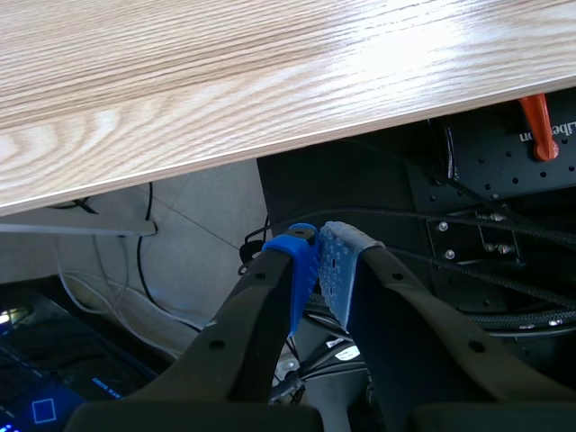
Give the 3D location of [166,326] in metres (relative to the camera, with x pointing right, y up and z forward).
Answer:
(-0.322, -0.266, 0.911)

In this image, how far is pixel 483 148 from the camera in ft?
1.232

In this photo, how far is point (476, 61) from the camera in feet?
0.537

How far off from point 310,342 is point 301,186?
0.171 meters

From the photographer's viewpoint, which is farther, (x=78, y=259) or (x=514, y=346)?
(x=78, y=259)

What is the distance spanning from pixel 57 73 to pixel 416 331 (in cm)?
19.6

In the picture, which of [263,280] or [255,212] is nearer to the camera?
[263,280]

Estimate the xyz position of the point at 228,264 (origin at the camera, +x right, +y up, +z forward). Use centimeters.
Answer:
(-16.0, -10.5, 90.6)

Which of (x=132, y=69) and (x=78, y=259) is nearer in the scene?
(x=132, y=69)

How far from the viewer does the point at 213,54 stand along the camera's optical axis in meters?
0.169

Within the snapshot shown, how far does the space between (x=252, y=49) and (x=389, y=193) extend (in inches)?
10.03

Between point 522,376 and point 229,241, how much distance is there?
872 mm

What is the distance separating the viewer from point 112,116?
169mm

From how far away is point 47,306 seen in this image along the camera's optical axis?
2.696ft

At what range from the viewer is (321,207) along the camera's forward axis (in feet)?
1.276

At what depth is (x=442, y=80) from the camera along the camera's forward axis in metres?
0.164

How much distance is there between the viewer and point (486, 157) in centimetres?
37.5
